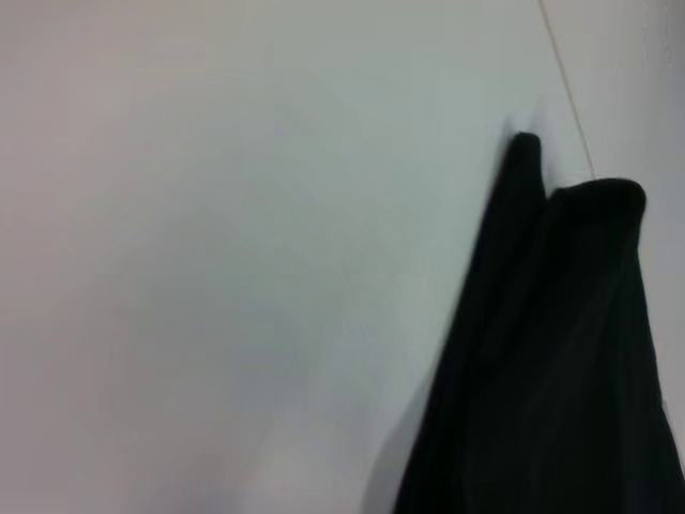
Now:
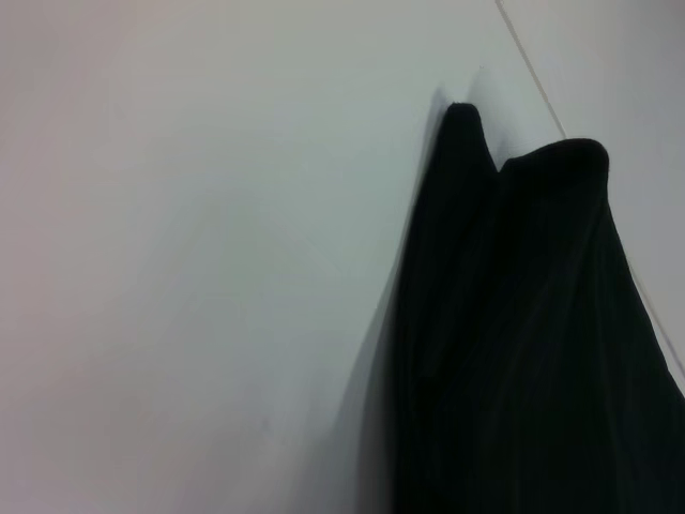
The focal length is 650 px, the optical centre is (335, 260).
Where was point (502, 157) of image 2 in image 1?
[550, 186]
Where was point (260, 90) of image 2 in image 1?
[389, 96]
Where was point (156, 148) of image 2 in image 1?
[321, 132]
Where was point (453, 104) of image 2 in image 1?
[520, 133]
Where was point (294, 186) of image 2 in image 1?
[404, 180]
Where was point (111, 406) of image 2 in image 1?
[280, 329]
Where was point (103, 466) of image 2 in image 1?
[272, 374]
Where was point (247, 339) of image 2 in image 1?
[364, 299]
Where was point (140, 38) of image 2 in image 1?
[319, 41]
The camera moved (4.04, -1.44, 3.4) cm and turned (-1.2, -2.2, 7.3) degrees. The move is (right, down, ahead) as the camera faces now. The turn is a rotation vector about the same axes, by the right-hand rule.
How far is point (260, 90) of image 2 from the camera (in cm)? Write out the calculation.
In image 1: (389, 96)
Lens distortion: small
With the camera's turn undone = (389, 96) rotated by (1.2, 2.2, -7.3) degrees = (392, 74)
Disparity in x = 392 - 260 = 132 px
Pixels from centre = 392 - 335 = 57 px
Depth = (focal length * move right - pixels from centre * move ahead) / disparity = (650 * 4.04 - 57 * 3.4) / 132 = (2626 - 193.8) / 132 = 2432.2 / 132 = 18.4 cm
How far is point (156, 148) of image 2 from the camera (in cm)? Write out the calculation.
In image 1: (321, 132)
Lens distortion: small
With the camera's turn undone = (321, 132) rotated by (1.2, 2.2, -7.3) degrees = (329, 119)
Disparity in x = 329 - 156 = 173 px
Pixels from centre = 329 - 335 = -6 px
Depth = (focal length * move right - pixels from centre * move ahead) / disparity = (650 * 4.04 - (-6) * 3.4) / 173 = (2626 - (-20.4)) / 173 = 2646.4 / 173 = 15.3 cm
